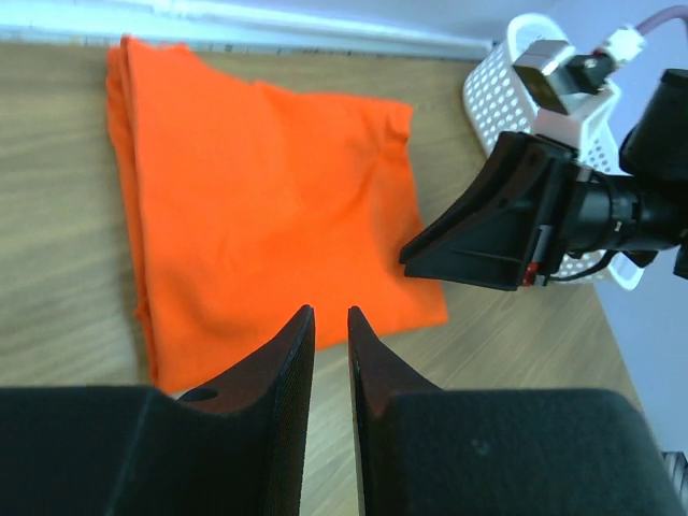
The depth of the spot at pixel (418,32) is 21 inches.
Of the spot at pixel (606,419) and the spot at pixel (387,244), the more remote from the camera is the spot at pixel (387,244).
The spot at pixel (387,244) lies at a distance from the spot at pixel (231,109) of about 6 inches.
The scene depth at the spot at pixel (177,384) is 9 inches.
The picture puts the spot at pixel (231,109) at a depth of 11 inches.
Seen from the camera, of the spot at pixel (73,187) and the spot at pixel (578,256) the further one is the spot at pixel (578,256).
